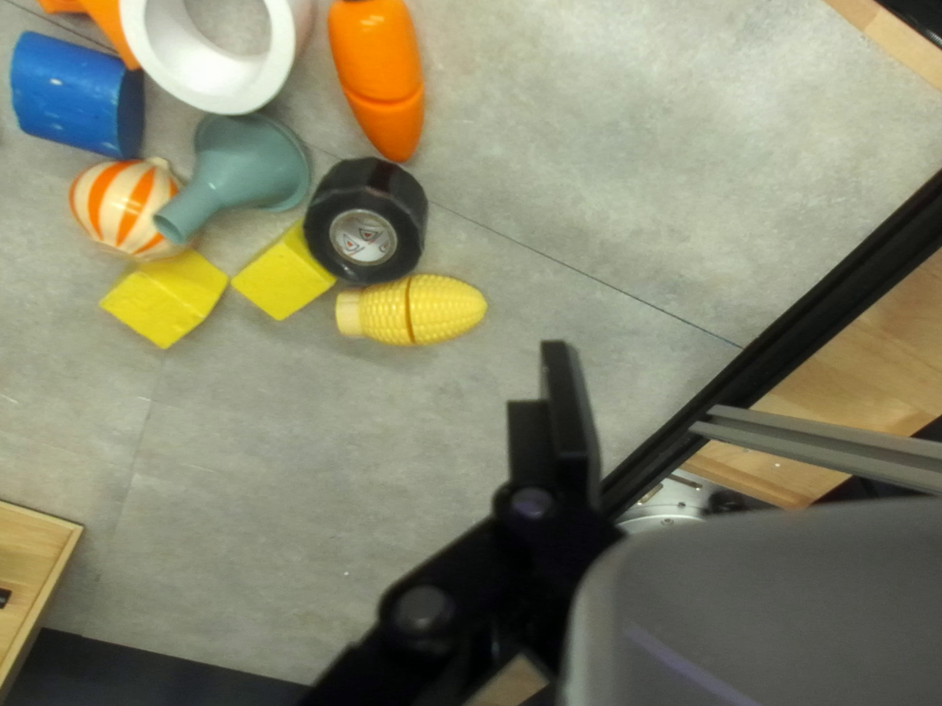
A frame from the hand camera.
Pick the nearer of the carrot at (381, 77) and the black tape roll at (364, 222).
carrot
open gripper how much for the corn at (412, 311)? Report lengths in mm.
36
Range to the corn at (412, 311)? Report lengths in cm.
36.2
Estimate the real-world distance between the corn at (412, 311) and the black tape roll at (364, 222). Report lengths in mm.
54
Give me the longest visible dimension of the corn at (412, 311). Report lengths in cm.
7.9
